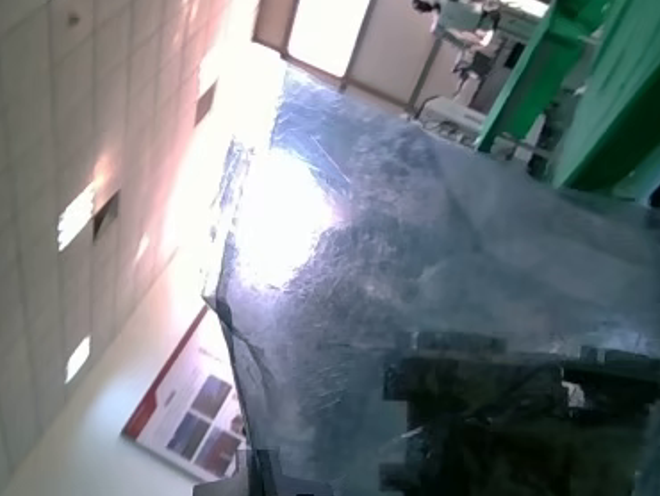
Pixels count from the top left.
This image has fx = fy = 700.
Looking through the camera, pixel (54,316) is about 665.3 cm away.
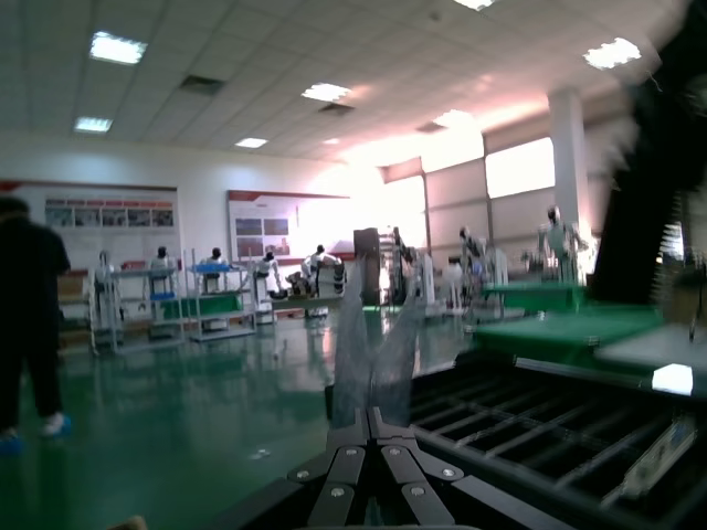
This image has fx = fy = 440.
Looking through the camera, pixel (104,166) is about 701.6 cm away.
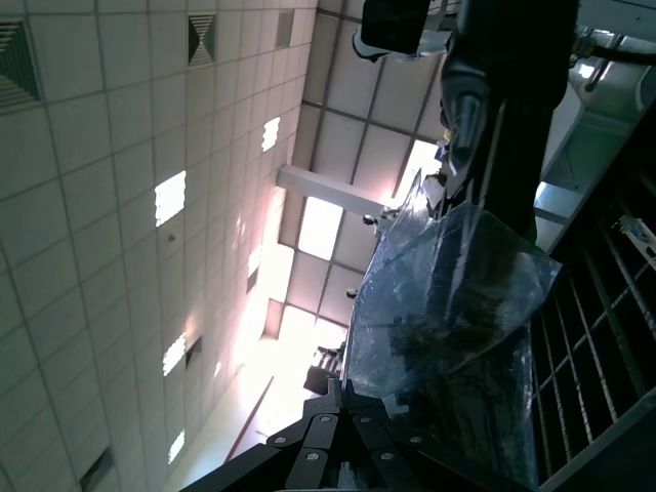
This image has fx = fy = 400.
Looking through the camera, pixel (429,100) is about 503.0 cm away.
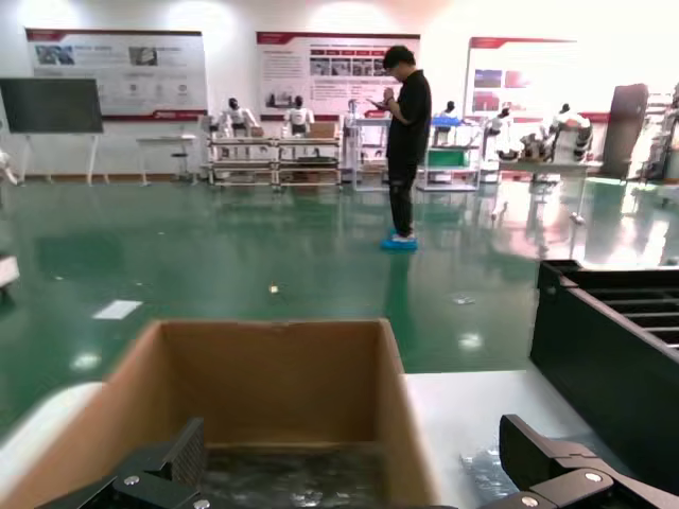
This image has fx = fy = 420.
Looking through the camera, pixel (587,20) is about 686.3 cm away.
